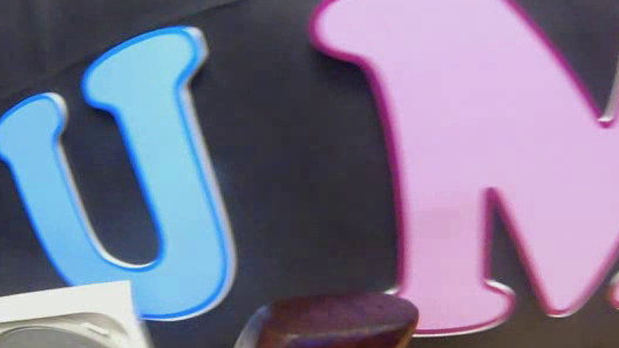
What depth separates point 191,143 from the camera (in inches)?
10.63

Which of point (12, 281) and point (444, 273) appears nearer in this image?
point (444, 273)

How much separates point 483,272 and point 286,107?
0.642 ft

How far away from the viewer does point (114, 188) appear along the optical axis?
302mm

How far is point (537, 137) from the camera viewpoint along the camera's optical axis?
214mm

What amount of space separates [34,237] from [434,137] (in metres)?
0.407

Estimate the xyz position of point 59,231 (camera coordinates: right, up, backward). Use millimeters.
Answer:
(-257, -62, -324)

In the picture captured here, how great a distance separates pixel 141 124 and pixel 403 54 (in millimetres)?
200

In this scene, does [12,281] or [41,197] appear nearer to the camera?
[41,197]

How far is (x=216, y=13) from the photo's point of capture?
0.247 m

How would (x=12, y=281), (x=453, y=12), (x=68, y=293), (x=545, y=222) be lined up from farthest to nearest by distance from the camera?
(x=12, y=281) → (x=68, y=293) → (x=545, y=222) → (x=453, y=12)

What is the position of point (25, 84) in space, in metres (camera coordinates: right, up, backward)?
(-0.275, 0.115, -0.291)

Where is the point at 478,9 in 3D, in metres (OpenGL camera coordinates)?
(0.109, 0.117, -0.198)

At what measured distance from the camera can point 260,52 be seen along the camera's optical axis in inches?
9.61

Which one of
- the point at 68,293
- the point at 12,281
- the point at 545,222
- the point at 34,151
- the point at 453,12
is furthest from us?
the point at 12,281

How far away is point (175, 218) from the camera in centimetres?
29.3

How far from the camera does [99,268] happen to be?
33.2 centimetres

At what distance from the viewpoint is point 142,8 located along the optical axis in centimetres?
25.6

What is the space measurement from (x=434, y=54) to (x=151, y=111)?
0.674ft

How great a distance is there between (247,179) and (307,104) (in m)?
0.076

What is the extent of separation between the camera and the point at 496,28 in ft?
0.652

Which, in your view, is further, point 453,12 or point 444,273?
point 444,273

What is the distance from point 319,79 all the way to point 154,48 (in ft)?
0.424
